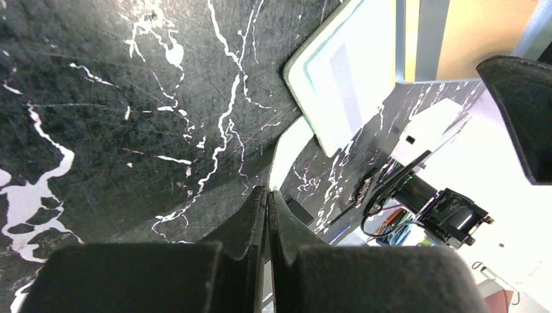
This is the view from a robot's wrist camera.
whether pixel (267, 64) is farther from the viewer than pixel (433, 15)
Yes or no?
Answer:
No
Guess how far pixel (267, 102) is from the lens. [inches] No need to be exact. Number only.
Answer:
5
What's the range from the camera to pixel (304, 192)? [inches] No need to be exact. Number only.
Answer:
9
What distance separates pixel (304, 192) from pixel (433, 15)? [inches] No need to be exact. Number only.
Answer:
6
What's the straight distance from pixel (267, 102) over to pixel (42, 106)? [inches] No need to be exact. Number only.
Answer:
3
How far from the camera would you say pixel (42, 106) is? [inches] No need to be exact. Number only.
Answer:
3
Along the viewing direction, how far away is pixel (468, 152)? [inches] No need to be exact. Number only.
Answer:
28
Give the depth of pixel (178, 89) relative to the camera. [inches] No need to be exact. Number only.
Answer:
4
